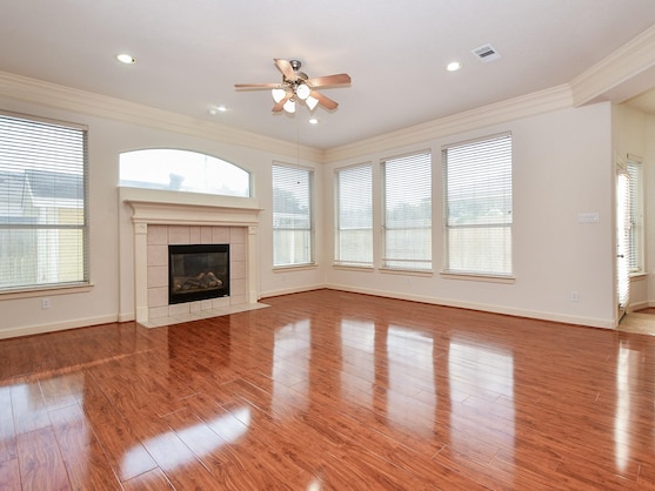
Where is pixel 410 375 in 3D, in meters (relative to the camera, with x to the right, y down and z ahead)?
(0.71, 1.09, 2.85)

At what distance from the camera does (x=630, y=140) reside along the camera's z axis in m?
4.94

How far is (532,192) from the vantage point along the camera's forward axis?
4680mm

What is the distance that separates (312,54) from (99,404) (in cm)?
356

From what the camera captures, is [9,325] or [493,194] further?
[493,194]

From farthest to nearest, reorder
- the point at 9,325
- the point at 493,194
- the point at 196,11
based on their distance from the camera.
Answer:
1. the point at 493,194
2. the point at 9,325
3. the point at 196,11

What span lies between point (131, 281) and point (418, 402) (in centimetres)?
433

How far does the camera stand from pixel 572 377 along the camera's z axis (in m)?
2.74

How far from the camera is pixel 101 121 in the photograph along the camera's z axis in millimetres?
4729

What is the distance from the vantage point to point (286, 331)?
4.25 m

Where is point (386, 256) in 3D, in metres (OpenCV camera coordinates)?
(1.16, 0.22, 6.65)

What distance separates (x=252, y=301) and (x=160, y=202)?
2247mm

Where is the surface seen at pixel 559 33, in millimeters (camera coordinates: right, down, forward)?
(2162, -1979, 3111)

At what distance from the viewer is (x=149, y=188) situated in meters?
5.19

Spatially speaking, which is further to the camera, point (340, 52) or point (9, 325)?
point (9, 325)

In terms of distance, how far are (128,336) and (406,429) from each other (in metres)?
3.56

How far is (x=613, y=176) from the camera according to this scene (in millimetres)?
4040

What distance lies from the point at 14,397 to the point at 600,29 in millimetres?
5757

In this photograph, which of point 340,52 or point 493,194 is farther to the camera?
point 493,194

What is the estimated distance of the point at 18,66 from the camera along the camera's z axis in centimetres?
384

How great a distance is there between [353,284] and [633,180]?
4996 millimetres

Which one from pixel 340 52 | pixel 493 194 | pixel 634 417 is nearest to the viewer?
pixel 634 417

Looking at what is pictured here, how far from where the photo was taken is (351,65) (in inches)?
147
